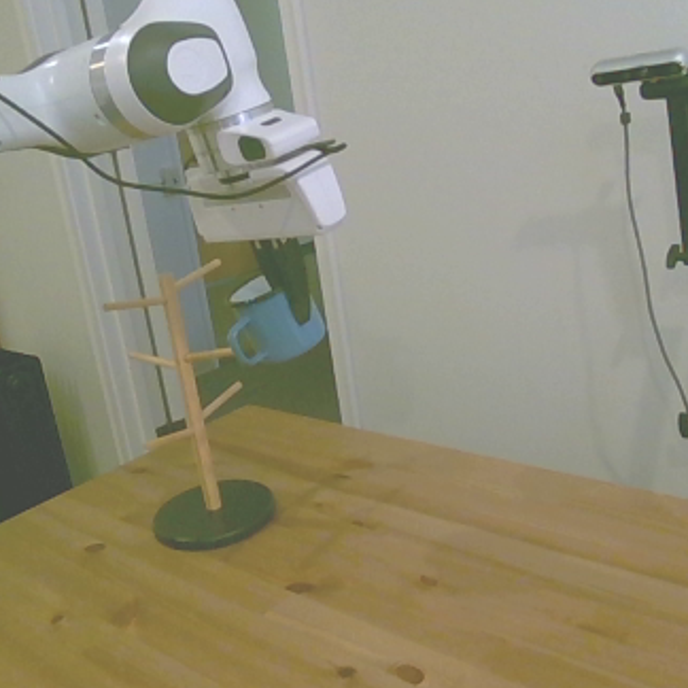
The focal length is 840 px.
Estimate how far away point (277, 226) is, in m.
0.810
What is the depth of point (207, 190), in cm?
86.4
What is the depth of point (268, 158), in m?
0.752
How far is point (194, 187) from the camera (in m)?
0.872
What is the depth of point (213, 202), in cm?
86.7
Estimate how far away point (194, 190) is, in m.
0.874
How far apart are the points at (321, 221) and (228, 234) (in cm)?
14.7
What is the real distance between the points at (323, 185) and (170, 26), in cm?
18.7
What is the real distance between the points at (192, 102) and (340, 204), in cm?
16.4
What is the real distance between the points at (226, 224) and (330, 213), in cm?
14.6
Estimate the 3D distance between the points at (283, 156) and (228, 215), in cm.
12.8
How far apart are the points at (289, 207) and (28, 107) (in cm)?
23.9
